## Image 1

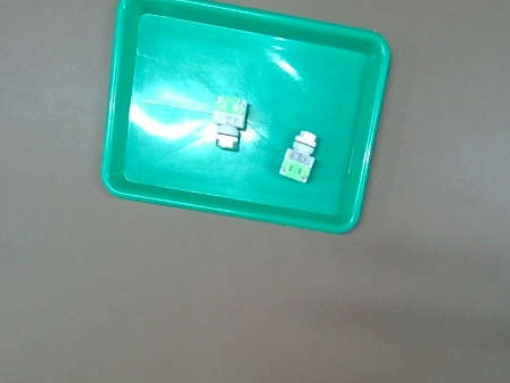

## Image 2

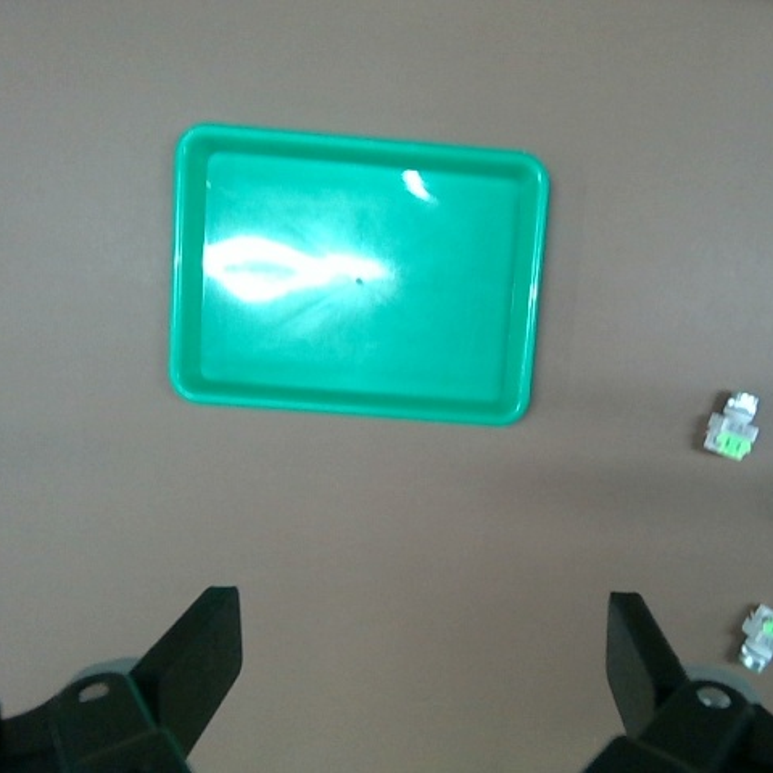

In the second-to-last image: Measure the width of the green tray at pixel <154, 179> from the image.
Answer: Roughly 33.6 centimetres
